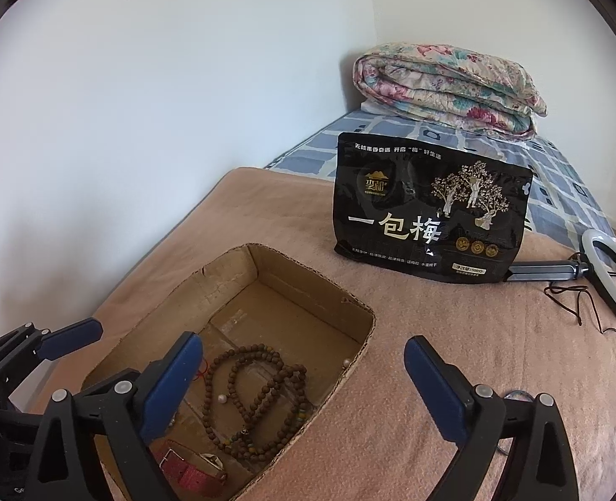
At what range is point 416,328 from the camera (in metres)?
0.249

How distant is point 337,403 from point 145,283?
31.1cm

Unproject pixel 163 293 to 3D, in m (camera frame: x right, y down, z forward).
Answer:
(-0.200, 0.058, 0.314)

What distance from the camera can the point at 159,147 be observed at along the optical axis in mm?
358

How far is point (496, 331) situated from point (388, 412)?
15.7 centimetres

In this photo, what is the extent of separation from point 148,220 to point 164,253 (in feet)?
0.231

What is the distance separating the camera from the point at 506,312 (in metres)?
0.241

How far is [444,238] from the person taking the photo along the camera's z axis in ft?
0.885

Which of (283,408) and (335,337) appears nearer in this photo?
(283,408)

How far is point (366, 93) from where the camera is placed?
82.2cm

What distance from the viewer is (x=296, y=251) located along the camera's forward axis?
1.143 ft

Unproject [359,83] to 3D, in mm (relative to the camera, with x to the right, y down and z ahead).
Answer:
(194, -615, 797)

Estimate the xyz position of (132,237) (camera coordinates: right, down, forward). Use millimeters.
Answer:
(-290, -25, 358)

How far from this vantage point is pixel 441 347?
228 millimetres

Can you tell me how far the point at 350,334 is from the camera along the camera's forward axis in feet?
0.796

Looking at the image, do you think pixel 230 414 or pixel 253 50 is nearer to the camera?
pixel 230 414

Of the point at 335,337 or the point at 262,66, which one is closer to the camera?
the point at 335,337

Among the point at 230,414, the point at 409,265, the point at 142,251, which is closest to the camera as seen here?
the point at 230,414

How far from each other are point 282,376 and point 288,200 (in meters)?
0.301

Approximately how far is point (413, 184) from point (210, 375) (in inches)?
11.57

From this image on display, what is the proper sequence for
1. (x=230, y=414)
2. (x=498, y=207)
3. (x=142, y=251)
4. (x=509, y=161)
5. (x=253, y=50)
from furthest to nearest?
(x=509, y=161) → (x=253, y=50) → (x=142, y=251) → (x=498, y=207) → (x=230, y=414)

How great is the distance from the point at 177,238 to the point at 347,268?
28.2 centimetres

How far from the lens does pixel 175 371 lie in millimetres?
81
